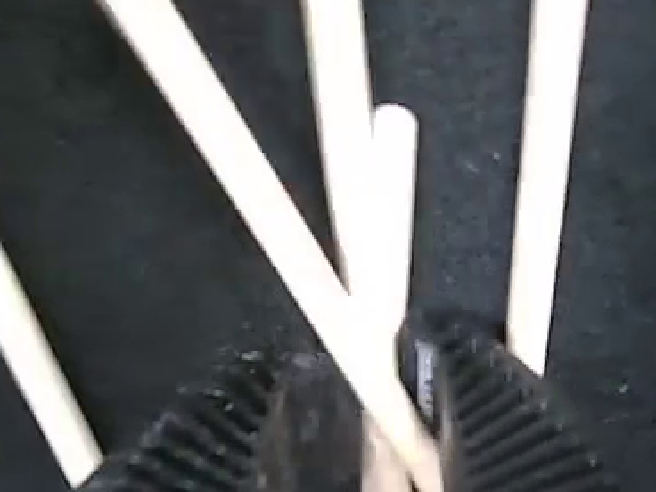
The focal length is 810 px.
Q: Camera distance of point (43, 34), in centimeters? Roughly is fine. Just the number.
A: 11
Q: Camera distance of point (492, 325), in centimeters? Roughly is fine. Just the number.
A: 12
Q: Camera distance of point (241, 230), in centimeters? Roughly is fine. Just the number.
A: 12
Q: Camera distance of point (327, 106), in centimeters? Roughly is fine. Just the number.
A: 11
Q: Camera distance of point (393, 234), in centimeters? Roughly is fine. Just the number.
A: 12
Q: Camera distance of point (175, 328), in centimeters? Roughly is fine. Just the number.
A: 12
